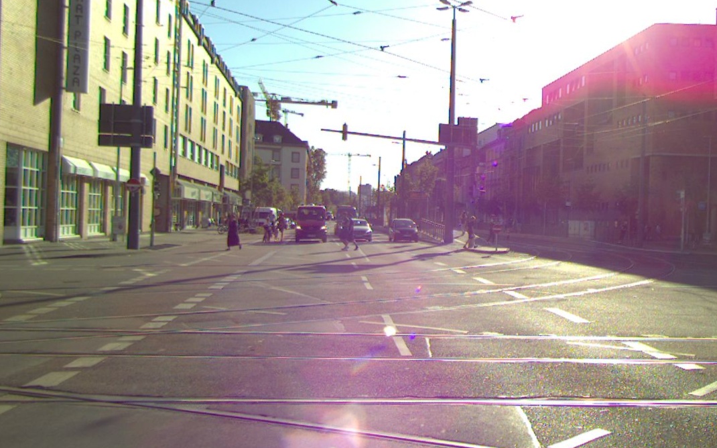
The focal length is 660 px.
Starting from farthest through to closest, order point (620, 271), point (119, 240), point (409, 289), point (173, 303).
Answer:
point (119, 240) > point (620, 271) > point (409, 289) > point (173, 303)

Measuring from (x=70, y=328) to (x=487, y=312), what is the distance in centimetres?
594

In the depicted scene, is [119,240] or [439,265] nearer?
[439,265]

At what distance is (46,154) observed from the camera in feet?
106

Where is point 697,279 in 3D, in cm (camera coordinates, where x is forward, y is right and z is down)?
(1698, 930, 149)

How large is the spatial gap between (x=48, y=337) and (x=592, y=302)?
28.6 feet

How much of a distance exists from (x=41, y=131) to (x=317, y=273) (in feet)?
63.3

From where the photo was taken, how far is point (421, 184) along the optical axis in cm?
5620

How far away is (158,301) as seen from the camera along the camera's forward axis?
12.3 m

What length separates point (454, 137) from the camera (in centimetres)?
3575

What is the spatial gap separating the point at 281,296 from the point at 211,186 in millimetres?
69856

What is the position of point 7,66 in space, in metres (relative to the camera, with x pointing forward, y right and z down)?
(27.83, -13.27, -5.83)

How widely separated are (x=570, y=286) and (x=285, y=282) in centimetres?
661

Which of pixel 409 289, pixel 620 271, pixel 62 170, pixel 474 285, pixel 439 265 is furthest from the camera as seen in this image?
pixel 62 170

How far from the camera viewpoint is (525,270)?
19466 mm

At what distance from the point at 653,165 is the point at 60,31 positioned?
52823 mm

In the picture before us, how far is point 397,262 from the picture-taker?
75.0ft

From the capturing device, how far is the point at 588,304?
11.8 m

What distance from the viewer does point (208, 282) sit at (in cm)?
1547

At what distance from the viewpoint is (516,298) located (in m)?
12.7

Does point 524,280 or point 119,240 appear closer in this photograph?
point 524,280

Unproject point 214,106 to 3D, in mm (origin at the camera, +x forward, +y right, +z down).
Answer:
(78910, -16076, -12983)

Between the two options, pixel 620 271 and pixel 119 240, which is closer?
pixel 620 271
